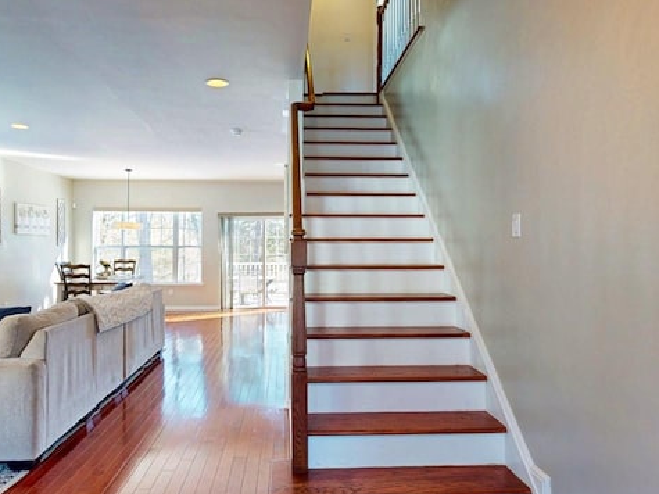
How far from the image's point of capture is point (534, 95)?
214cm

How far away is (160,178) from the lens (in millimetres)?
9223

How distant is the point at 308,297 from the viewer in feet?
10.2

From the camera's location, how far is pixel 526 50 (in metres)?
2.22

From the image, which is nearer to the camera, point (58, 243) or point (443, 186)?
point (443, 186)

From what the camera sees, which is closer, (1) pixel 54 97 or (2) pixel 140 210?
(1) pixel 54 97

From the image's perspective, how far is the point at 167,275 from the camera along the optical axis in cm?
963

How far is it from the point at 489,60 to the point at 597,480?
6.41 feet

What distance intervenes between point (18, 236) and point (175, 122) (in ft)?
13.6

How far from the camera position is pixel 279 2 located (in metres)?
2.60

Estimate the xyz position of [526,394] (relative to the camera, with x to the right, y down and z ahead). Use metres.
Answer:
(0.85, 0.64, 2.24)

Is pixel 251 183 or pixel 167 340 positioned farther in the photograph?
pixel 251 183

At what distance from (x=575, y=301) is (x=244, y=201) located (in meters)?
8.25

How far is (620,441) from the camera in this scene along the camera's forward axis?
1629 millimetres

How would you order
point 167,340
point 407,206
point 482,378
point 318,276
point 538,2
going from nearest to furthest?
point 538,2
point 482,378
point 318,276
point 407,206
point 167,340

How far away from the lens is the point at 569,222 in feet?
6.18

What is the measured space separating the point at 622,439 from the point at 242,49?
2.84m

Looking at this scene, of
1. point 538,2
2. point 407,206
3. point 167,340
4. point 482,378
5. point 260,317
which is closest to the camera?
point 538,2

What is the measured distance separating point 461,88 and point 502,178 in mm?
882

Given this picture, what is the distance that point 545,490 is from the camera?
207 cm

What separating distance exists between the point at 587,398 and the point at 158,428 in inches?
106

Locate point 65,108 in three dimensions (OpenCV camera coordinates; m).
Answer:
(-2.42, -1.27, 4.47)

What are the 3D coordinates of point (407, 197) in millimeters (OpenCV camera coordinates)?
(608, -389, 4040)
